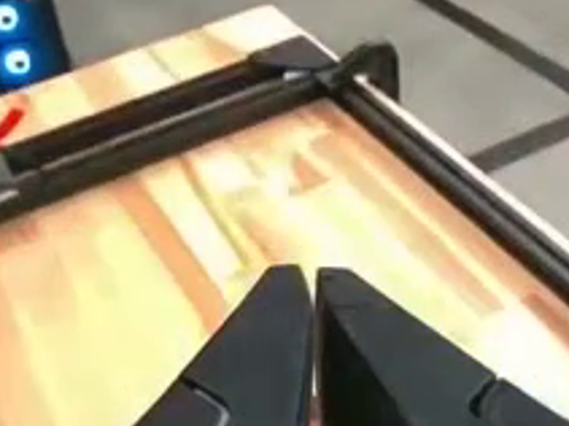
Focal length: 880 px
camera distance the spot at 535,93 minus the spot at 346,60:
145 centimetres
camera distance the spot at 208,111 minus the spot at 389,270:
14 centimetres
camera distance the spot at 173,17 minus the spot at 392,279:
210 centimetres
